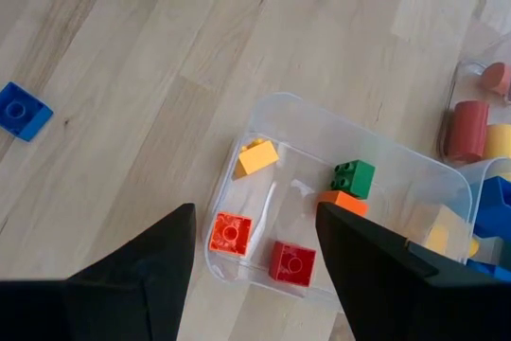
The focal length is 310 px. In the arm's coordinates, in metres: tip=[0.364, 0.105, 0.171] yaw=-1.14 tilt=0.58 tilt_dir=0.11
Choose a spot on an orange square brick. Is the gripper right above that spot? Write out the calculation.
Orange square brick: pixel (230, 237)
Where the gripper would land: (197, 226)
Offset right in the picture ≈ 0.024 m
Offset up in the picture ≈ -0.009 m
Picture right, in the arm's axes = (cos(yaw), sin(yaw)) = (cos(-1.14), sin(-1.14)) = (0.418, -0.909)
Picture up, in the arm's axes = (-sin(yaw), cos(yaw)) = (0.909, 0.418)
Move = offset right × picture right + offset up × picture up = 0.024 × (0.418, -0.909) + (-0.009) × (0.909, 0.418) = (0.002, -0.026) m
Goal = tip + move = (0.364, 0.105) + (0.002, -0.026) = (0.366, 0.079) m
Length of the move = √(0.002² + (-0.026)²) = 0.026 m
Lined up (within 0.02 m)? 0.026 ≥ 0.02, so no
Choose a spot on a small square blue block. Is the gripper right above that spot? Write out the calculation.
Small square blue block: pixel (15, 109)
Where the gripper would land: (197, 226)
Offset right in the picture ≈ -0.147 m
Offset up in the picture ≈ 0.087 m
Picture right, in the arm's axes = (cos(yaw), sin(yaw)) = (cos(-1.14), sin(-1.14)) = (0.418, -0.909)
Picture up, in the arm's axes = (-sin(yaw), cos(yaw)) = (0.909, 0.418)
Move = offset right × picture right + offset up × picture up = -0.147 × (0.418, -0.909) + 0.087 × (0.909, 0.418) = (0.018, 0.170) m
Goal = tip + move = (0.364, 0.105) + (0.018, 0.170) = (0.382, 0.275) m
Length of the move = √(0.018² + 0.170²) = 0.171 m
Lined up (within 0.02 m)? 0.171 ≥ 0.02, so no
